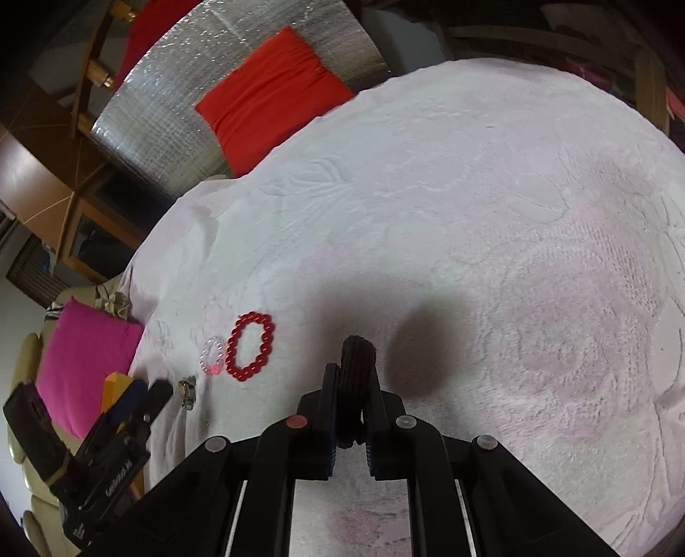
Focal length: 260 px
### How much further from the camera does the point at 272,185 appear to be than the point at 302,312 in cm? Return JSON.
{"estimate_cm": 16.9}

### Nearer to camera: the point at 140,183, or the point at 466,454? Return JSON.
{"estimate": "point at 466,454"}

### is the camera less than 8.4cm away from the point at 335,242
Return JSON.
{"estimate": false}

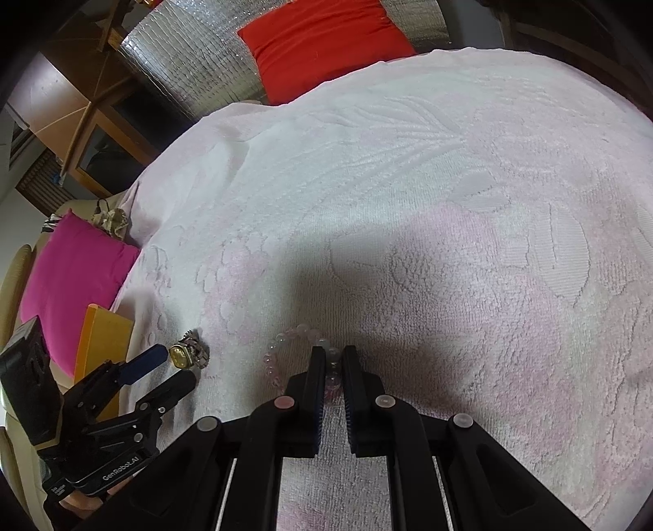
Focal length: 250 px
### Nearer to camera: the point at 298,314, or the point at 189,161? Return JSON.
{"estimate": "point at 298,314"}

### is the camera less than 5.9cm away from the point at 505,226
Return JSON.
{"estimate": false}

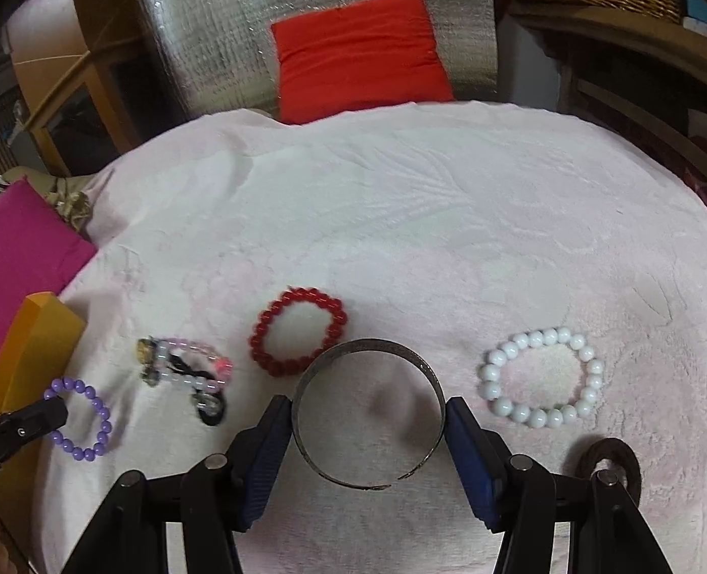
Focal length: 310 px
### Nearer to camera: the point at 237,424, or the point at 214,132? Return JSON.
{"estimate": "point at 237,424"}

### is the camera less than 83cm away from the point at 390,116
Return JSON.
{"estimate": true}

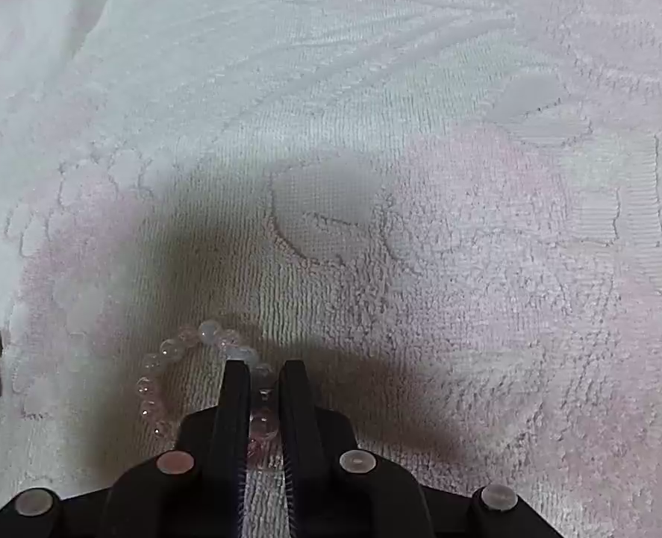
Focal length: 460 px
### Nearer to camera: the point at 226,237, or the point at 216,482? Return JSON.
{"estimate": "point at 216,482"}

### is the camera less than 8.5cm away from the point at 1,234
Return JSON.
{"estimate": false}

